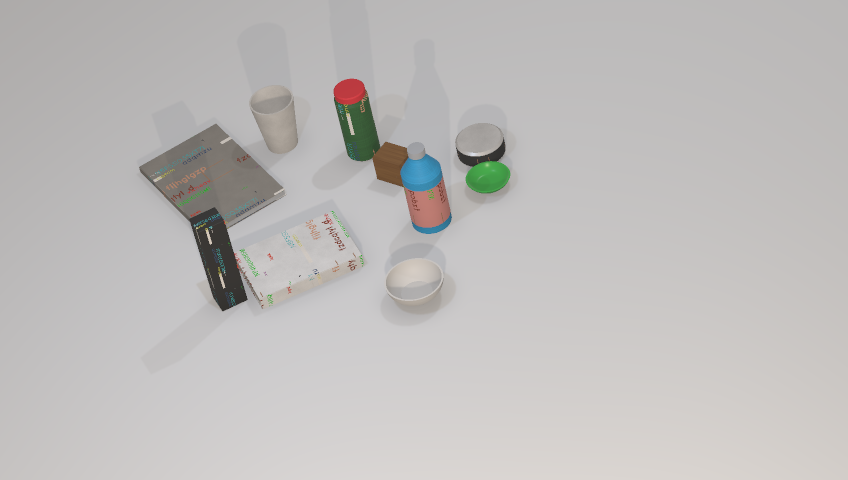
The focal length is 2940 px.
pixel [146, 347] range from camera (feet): 16.1
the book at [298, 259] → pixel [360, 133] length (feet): 0.9
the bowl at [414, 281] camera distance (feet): 16.1
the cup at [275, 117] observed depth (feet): 16.9
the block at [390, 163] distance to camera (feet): 16.6
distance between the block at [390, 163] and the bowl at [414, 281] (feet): 0.8
